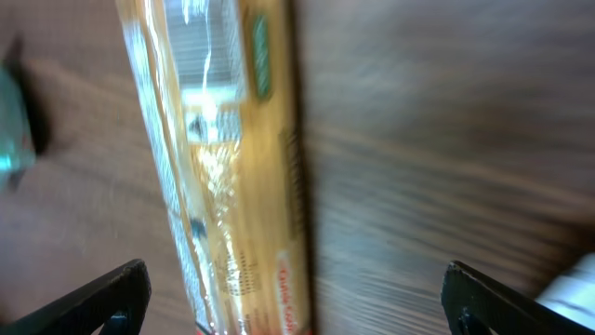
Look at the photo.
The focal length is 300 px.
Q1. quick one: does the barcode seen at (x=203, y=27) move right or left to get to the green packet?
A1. Left.

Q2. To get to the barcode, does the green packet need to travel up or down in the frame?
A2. Up.

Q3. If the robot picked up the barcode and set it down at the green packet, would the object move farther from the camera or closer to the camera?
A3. Farther.

